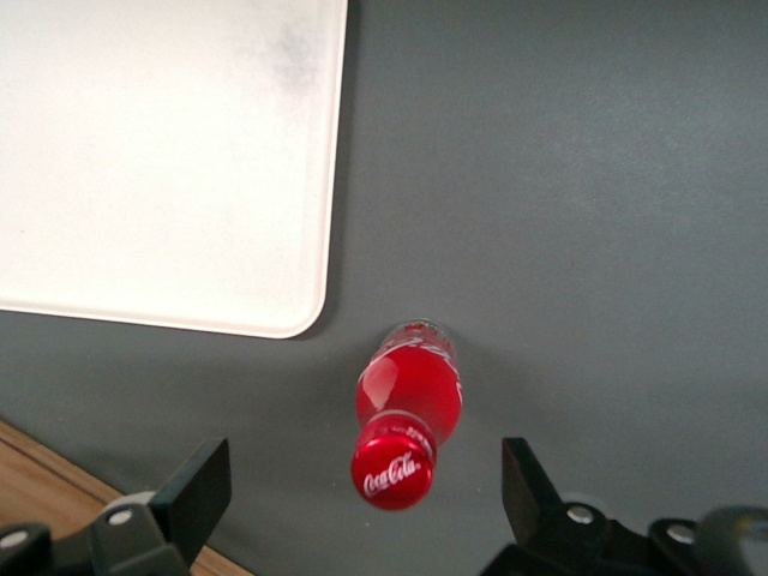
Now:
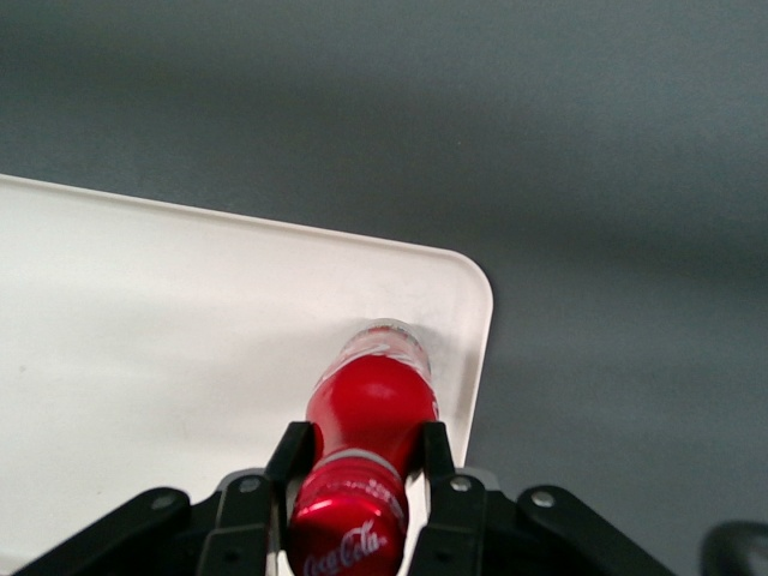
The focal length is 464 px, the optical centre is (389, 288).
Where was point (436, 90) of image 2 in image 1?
out of view
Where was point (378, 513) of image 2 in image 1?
moved
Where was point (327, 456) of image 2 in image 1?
moved
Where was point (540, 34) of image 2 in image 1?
out of view
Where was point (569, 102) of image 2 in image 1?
out of view
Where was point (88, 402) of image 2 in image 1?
out of view
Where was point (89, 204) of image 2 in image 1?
out of view
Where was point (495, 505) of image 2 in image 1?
on the gripper
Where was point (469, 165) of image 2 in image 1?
out of view
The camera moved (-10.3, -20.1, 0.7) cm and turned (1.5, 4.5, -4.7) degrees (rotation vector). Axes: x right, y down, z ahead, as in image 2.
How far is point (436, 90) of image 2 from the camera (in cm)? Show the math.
Match in image 1: out of view, so can't triangulate
Depth by eye ~ 30.5 cm
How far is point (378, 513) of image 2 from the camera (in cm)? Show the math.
Match in image 1: it moved, so can't triangulate
Depth by eye ~ 11.1 cm
